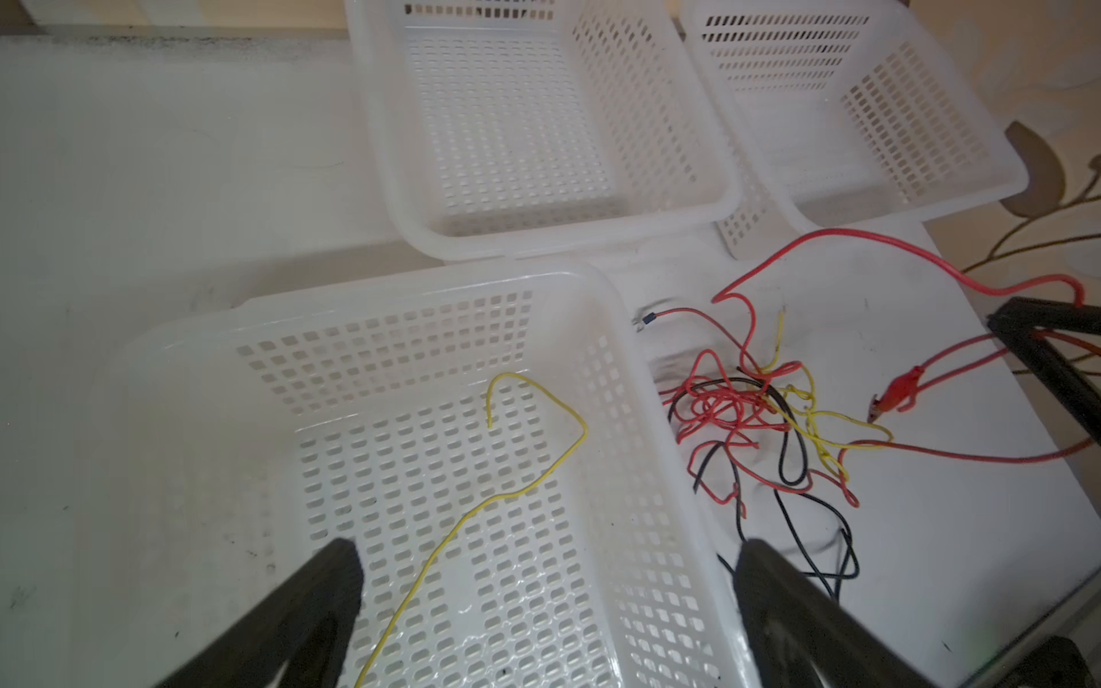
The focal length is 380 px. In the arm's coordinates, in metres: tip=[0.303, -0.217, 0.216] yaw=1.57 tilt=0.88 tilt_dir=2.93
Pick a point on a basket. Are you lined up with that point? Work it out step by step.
Basket: pixel (545, 125)
Spot straight below the gripper: (477, 531)
Offset right in the picture ≈ 0.047 m
Offset up in the picture ≈ 0.363 m
Picture right, in the arm's axes = (cos(yaw), sin(yaw)) = (cos(1.57), sin(1.57)) = (0.001, 1.000)
Picture up, in the arm's axes = (-sin(yaw), cos(yaw)) = (-1.000, 0.001)
Move = offset right × picture right + offset up × picture up = 0.047 × (0.001, 1.000) + 0.363 × (-1.000, 0.001) = (-0.363, 0.047) m
Goal = tip + move = (0.303, -0.217) + (-0.363, 0.047) = (-0.060, -0.170) m
Length of the move = √((-0.363)² + 0.047²) = 0.366 m
Lined up (within 0.02 m)? 0.366 ≥ 0.02, so no
